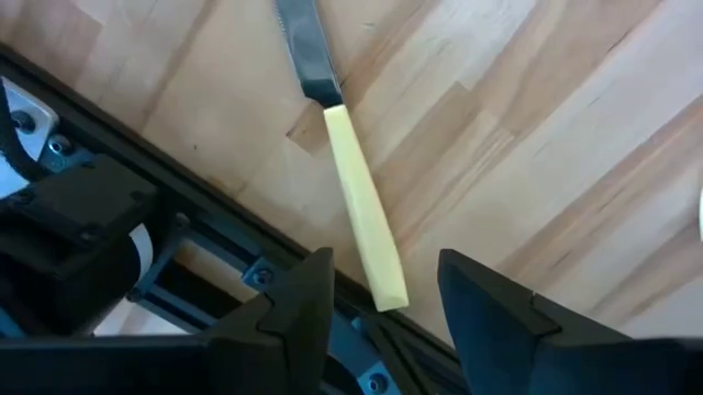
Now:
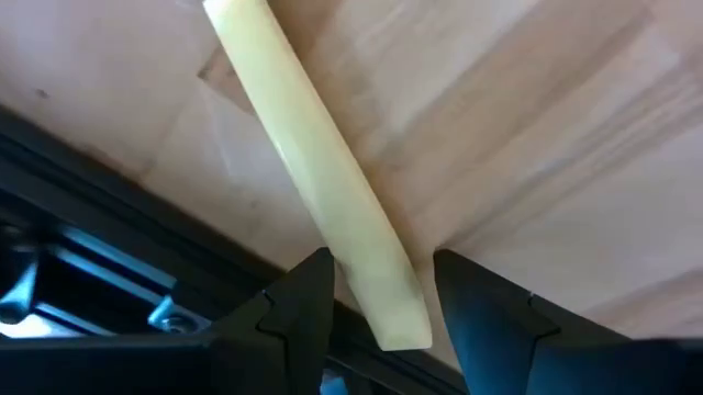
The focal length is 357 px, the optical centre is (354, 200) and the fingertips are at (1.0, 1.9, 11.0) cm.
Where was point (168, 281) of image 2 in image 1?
[255, 249]
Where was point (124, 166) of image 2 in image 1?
[228, 187]
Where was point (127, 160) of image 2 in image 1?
[231, 184]
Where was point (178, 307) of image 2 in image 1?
[266, 263]
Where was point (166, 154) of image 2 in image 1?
[256, 179]
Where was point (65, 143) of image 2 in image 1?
[197, 175]
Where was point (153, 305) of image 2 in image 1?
[246, 268]
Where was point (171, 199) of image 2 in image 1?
[251, 205]
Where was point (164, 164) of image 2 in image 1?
[253, 185]
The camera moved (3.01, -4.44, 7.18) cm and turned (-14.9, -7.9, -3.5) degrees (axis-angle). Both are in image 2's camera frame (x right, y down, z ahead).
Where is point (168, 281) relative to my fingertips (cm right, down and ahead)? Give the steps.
In image 1: (255, 249)
Lens distortion: small
Corrected for the turn = (255, 249) rotated by (14.9, 7.9, 3.5) degrees = (307, 151)
Disparity in x = 307 − 168 = 139 px
Pixels from centre = 307 − 354 = -47 px
Depth = (focal length × move right − pixels from centre × move ahead) / disparity = (357 × 3.01 − (-47) × 7.18) / 139 = (1074.57 − (-337.46)) / 139 = 1412.03 / 139 = 10.2 cm
Right of the camera = (x − centre x) × depth / focal length = (168 − 354) × 10.2 / 357 = -5.3 cm
Down from the camera = (y − centre y) × depth / focal length = (281 − 200) × 10.2 / 357 = 2.3 cm
From the fingertips = (right, down, depth) − fingertips = (-5.3, 2.3, 10.2) − (1.0, 1.9, 11.0) = (-6.3, 0.4, -0.8) cm
Is that point where the fingertips would close? no
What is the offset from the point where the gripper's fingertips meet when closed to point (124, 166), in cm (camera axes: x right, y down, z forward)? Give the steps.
In image 1: (228, 187)
Lens distortion: small
Corrected for the turn = (228, 187) rotated by (14.9, 7.9, 3.5) degrees = (281, 87)
Disparity in x = 281 − 124 = 157 px
Pixels from centre = 281 − 354 = -73 px
Depth = (focal length × move right − pixels from centre × move ahead) / disparity = (357 × 3.01 − (-73) × 7.18) / 157 = (1074.57 − (-524.14)) / 157 = 1598.71 / 157 = 10.2 cm
Right of the camera = (x − centre x) × depth / focal length = (124 − 354) × 10.2 / 357 = -6.6 cm
Down from the camera = (y − centre y) × depth / focal length = (166 − 200) × 10.2 / 357 = -1.0 cm
From the fingertips = (right, down, depth) − fingertips = (-6.6, -1.0, 10.2) − (1.0, 1.9, 11.0) = (-7.6, -2.9, -0.8) cm
Is that point where the fingertips would close? no
